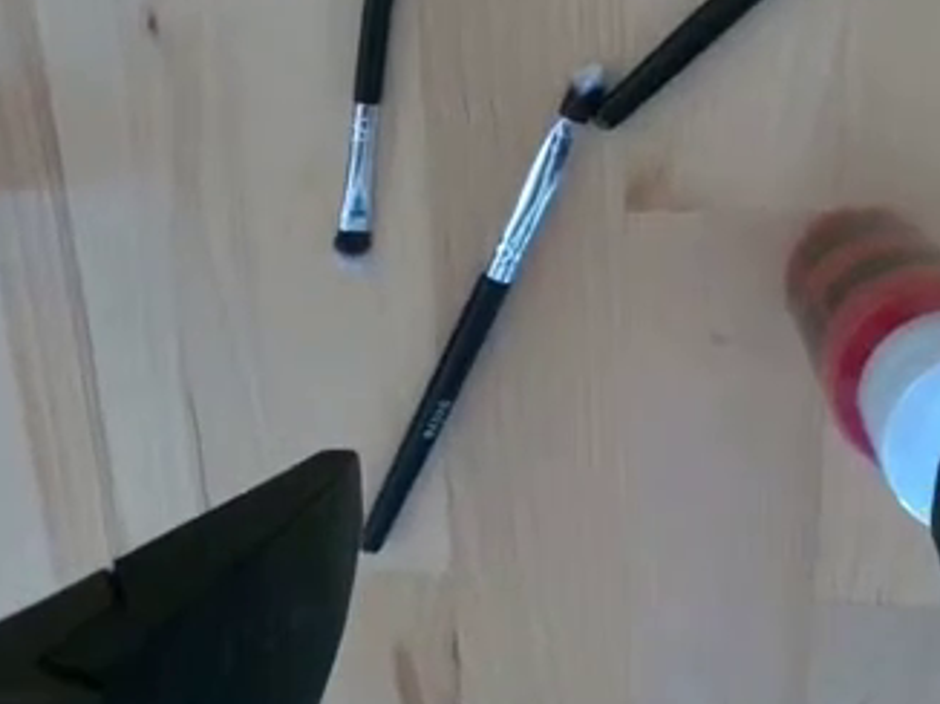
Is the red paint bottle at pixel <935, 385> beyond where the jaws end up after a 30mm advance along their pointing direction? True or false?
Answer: False.
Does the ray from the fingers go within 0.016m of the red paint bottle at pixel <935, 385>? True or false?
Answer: False.
